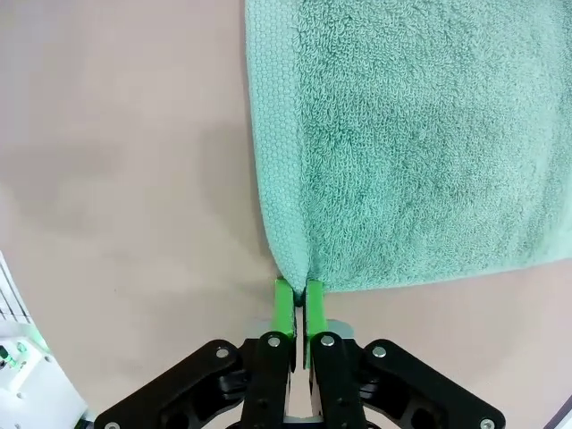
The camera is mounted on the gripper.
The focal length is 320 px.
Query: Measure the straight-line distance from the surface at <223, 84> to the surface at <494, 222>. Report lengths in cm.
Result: about 14.7 cm
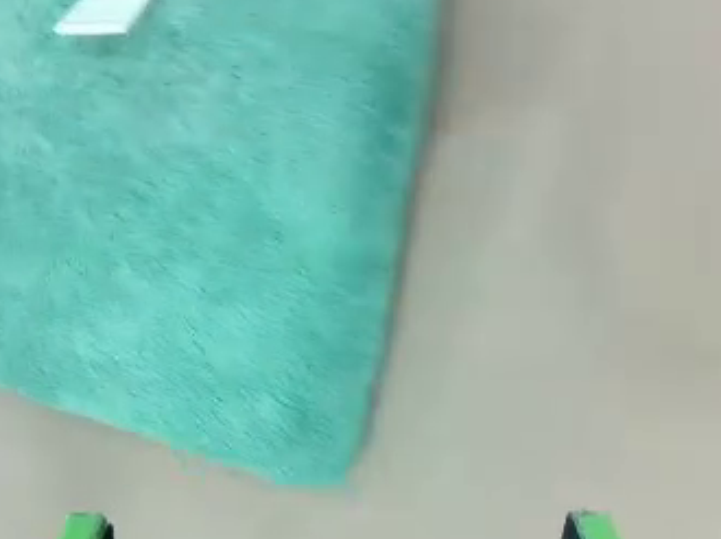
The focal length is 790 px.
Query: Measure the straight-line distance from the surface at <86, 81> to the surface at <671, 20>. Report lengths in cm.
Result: about 20.3 cm
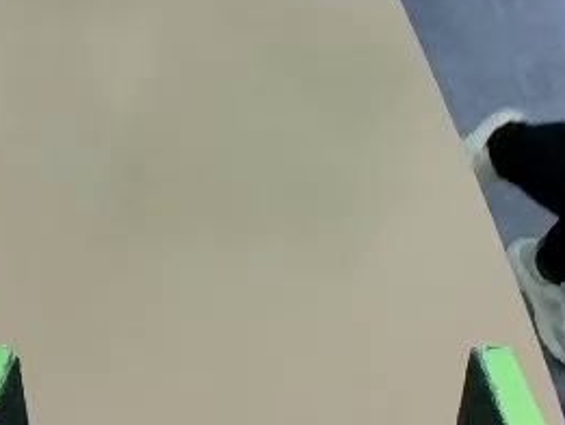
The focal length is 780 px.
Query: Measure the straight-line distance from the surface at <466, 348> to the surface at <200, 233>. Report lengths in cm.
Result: about 24.8 cm
